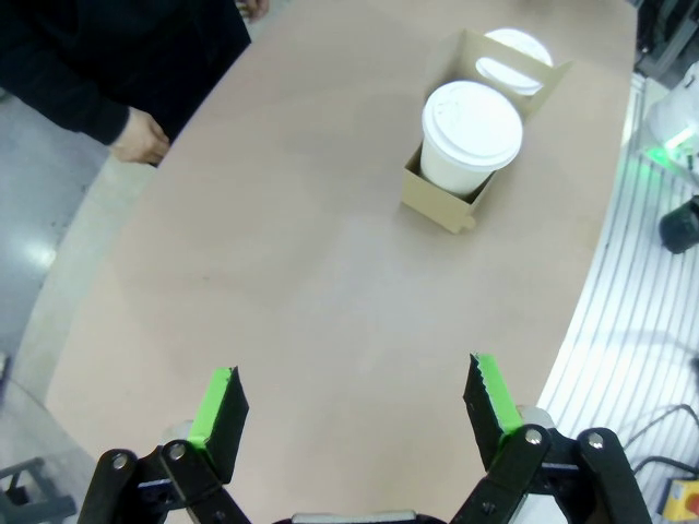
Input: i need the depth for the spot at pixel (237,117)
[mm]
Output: about 550 millimeters
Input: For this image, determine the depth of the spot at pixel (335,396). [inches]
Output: about 17.5 inches
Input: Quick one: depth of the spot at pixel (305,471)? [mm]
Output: about 426 millimeters
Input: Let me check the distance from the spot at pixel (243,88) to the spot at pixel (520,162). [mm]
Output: about 428 millimeters
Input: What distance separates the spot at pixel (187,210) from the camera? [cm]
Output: about 52.1 centimeters
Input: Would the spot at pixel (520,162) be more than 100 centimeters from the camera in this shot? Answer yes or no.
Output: no
